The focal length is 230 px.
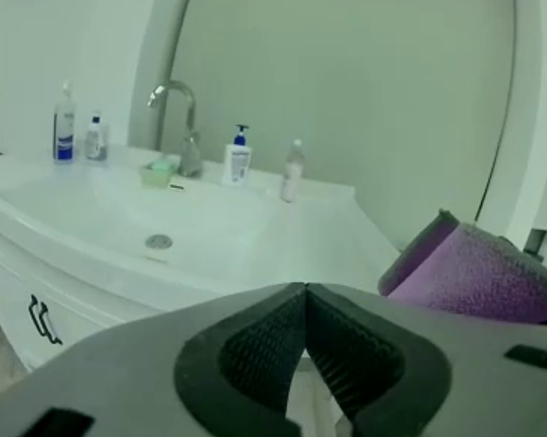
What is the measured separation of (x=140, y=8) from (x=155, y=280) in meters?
0.832

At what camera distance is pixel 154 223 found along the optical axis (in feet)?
1.930

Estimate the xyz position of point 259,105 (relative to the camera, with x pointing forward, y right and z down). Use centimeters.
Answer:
(76.1, -6.0, -40.8)

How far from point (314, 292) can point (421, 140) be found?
951 millimetres

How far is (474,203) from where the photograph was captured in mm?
871

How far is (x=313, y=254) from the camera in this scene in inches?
15.32

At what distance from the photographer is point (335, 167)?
0.837 meters

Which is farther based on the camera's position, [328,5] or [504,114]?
[504,114]

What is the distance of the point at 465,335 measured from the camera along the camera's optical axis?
53 millimetres

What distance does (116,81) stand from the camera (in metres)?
0.592

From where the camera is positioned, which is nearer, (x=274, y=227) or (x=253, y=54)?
(x=274, y=227)

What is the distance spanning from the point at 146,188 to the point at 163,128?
1.181 feet

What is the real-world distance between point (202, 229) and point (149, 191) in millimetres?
181

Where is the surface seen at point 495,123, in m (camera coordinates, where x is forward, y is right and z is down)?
(0.704, 1.037, -0.400)

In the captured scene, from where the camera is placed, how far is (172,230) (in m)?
0.587

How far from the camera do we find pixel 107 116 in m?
0.637

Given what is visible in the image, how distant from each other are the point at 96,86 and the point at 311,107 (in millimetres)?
773

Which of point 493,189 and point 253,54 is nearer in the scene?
point 253,54

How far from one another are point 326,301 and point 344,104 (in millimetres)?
823

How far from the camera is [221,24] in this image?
0.645m

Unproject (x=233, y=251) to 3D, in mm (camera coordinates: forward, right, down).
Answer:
(551, -95, 80)
